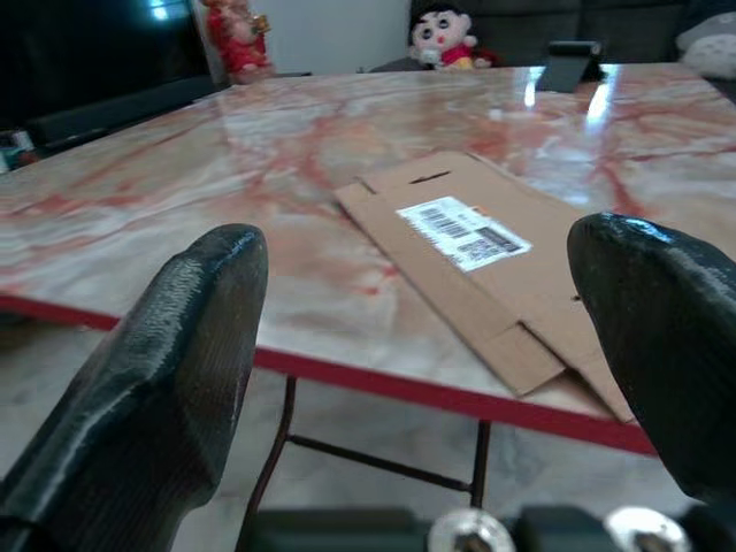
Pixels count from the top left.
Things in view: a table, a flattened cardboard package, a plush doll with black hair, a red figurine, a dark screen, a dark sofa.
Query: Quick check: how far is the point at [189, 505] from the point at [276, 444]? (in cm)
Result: Looks like 86.1 centimeters.
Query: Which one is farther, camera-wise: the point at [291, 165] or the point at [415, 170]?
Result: It would be the point at [291, 165].
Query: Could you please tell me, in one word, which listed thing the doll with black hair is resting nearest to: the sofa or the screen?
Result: Sofa
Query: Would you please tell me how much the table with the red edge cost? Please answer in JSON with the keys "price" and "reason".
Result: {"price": null, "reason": "I can't tell the price of the table from a photo."}
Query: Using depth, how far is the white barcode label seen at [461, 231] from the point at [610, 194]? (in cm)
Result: My estimate is 14.3 centimeters.
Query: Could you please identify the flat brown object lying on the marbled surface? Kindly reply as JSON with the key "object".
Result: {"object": "cardboard package"}
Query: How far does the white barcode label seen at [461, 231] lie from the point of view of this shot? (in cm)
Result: That's 31.6 centimeters.
